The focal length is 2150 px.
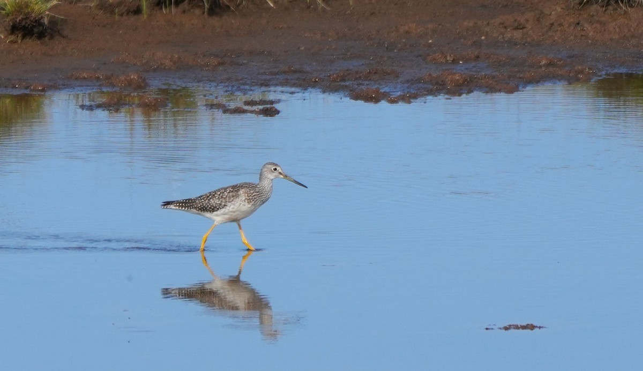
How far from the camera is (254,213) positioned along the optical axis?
21203 millimetres

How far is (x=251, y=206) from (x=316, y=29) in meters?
18.8

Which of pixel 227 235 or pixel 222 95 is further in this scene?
pixel 222 95

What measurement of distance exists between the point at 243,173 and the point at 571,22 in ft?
53.4

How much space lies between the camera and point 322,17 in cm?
3884

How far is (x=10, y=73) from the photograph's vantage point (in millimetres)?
33094

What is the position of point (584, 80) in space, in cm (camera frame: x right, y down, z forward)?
(414, -166, 3387)

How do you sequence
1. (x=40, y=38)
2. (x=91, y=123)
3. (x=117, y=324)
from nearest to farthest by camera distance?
(x=117, y=324), (x=91, y=123), (x=40, y=38)

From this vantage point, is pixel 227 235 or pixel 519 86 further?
pixel 519 86

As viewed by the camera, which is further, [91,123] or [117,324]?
[91,123]

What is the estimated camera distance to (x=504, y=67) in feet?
114

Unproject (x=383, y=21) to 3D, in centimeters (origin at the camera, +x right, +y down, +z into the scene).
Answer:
(112, -294, 3859)

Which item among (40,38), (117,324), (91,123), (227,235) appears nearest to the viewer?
(117,324)

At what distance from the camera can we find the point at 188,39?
36.5m

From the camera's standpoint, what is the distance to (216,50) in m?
35.8

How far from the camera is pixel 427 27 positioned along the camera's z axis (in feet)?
124

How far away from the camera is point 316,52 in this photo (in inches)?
1407

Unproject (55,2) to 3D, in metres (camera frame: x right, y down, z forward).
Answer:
(-4.30, -2.96, 34.75)

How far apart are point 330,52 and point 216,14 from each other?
3.15 m

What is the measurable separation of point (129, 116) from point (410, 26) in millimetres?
9707

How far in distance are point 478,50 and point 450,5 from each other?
403 cm

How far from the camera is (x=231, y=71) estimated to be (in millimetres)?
34094

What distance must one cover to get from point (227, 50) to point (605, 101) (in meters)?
7.73
